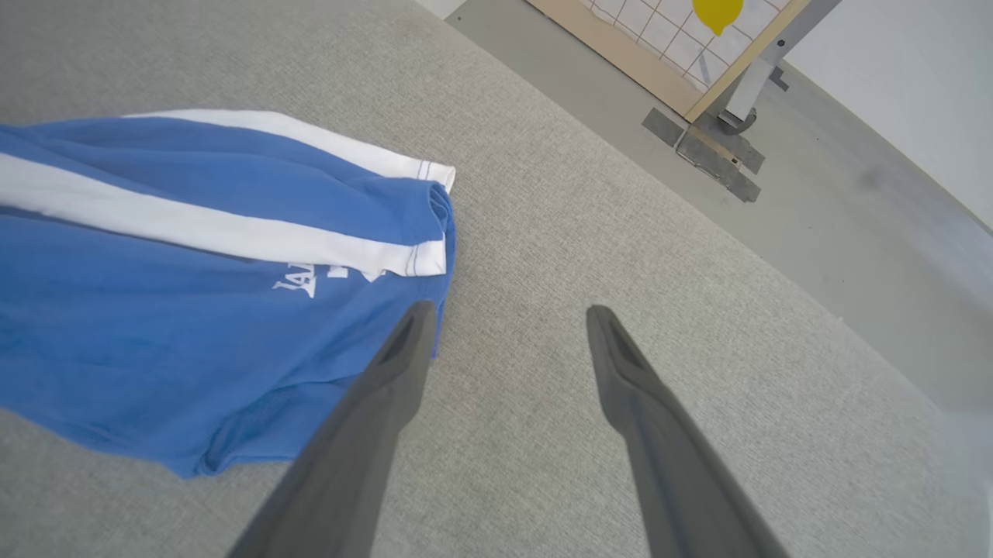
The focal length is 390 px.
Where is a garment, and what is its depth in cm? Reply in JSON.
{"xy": [156, 310], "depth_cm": 15.0}
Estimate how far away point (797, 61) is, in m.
0.670
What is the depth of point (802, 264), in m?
0.695
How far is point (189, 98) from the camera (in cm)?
20.4
